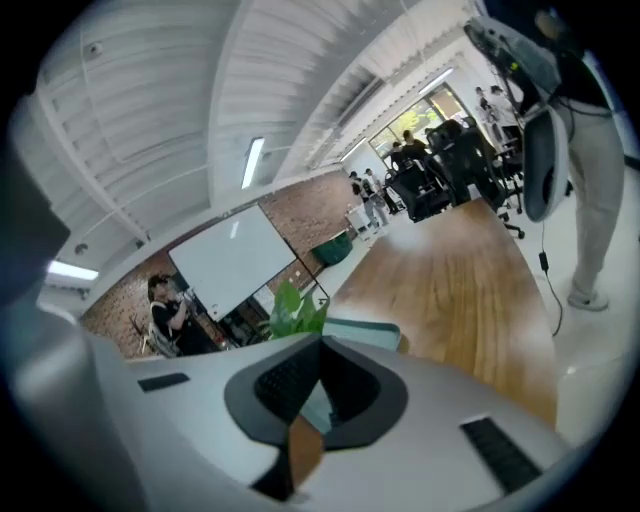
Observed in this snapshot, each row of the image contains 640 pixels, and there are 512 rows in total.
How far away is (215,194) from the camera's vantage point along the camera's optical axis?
271.5 cm

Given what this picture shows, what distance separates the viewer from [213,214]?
9.224 feet

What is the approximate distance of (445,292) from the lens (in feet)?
0.89

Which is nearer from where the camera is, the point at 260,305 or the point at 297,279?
the point at 260,305

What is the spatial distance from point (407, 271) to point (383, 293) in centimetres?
10.7

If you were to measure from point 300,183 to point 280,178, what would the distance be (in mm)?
620

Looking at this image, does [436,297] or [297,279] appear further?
[297,279]

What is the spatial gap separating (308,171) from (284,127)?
7.026ft

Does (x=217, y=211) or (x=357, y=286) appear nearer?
(x=357, y=286)

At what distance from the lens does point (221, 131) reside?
5.123 feet

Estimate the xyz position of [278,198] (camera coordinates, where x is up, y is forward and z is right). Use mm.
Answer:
(1455, 3685, -1060)

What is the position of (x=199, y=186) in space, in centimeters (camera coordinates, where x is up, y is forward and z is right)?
(126.5, 221.3, -221.8)

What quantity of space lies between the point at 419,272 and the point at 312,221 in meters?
3.83

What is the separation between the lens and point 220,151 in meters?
1.89

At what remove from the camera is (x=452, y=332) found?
19.1cm

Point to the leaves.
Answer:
(295, 309)

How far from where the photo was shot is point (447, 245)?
389 millimetres

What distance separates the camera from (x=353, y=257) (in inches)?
131.23
